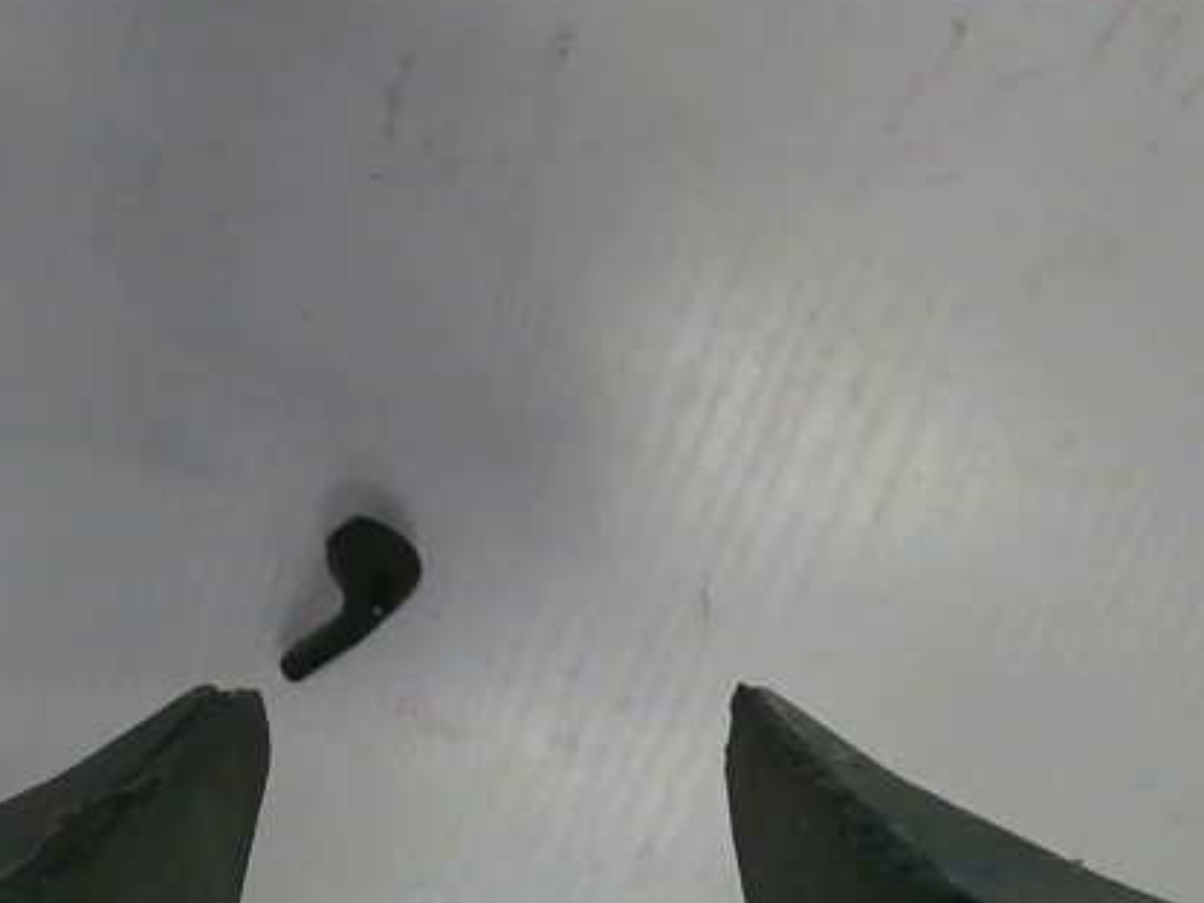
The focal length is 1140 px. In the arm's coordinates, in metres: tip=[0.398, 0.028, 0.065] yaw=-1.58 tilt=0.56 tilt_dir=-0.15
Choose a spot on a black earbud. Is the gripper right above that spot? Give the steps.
Black earbud: at (374, 560)
Spot straight below the gripper: (467, 589)
Error right in the image ≈ -0.015 m
Error up in the image ≈ 0.008 m
Image right, in the arm's axes = (cos(yaw), sin(yaw)) = (cos(-1.58), sin(-1.58)) = (-0.009, -1.000)
Image up, in the arm's axes = (-sin(yaw), cos(yaw)) = (1.000, -0.009)
Move = error right × image right + error up × image up = -0.015 × (-0.009, -1.000) + 0.008 × (1.000, -0.009) = (0.008, 0.015) m
Goal = tip + move = (0.398, 0.028) + (0.008, 0.015) = (0.406, 0.043) m
Distance to move = √(0.008² + 0.015²) = 0.017 m
Lined up (within 0.02 m)? 0.017 < 0.02, so yes
